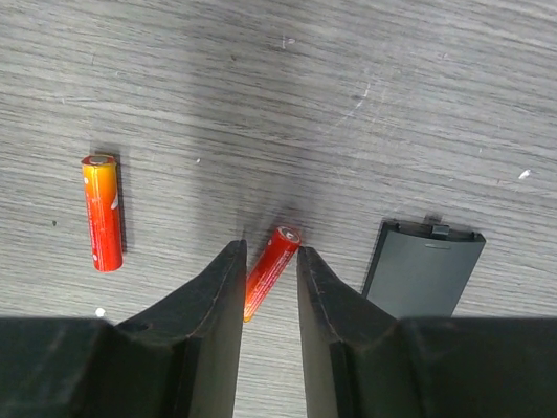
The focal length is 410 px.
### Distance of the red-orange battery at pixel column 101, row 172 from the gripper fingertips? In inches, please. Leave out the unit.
2.5

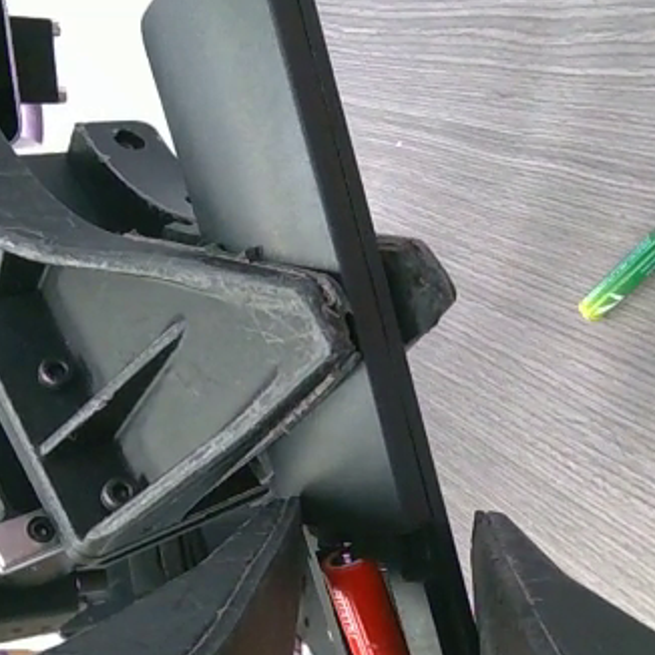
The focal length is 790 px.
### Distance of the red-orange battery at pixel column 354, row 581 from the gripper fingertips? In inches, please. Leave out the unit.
0.5

